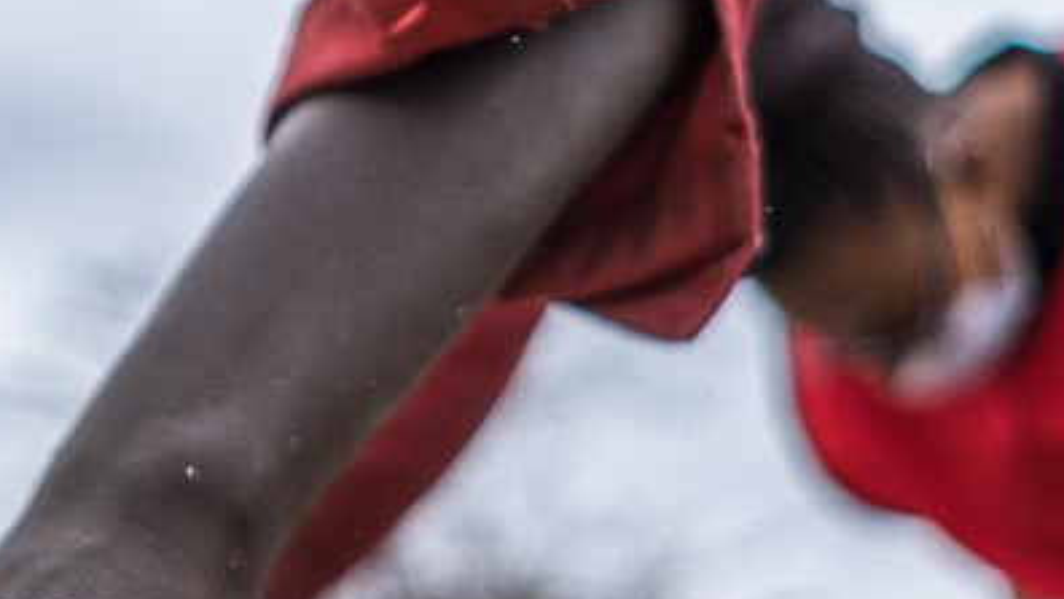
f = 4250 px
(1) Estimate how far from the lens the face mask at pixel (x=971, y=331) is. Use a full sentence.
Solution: From the viewpoint of this photo, the face mask at pixel (x=971, y=331) is 6.4 feet away.
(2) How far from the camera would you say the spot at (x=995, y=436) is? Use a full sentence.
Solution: From the lens, the spot at (x=995, y=436) is about 6.4 feet away.
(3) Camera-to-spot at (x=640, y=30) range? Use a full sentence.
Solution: The z-distance from the camera to the spot at (x=640, y=30) is 3.5 feet.
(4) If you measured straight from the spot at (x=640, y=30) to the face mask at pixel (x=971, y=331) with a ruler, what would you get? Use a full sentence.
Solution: The spot at (x=640, y=30) and the face mask at pixel (x=971, y=331) are 2.9 feet apart.
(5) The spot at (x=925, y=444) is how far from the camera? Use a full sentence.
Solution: The picture puts the spot at (x=925, y=444) at a depth of 6.6 feet.
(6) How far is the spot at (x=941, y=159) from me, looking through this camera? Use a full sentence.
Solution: Looking through the camera, the spot at (x=941, y=159) is about 6.3 feet away.
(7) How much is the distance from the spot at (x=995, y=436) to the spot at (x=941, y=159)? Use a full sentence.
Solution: Measured point to point, the spot at (x=995, y=436) and the spot at (x=941, y=159) are 0.4 feet apart.
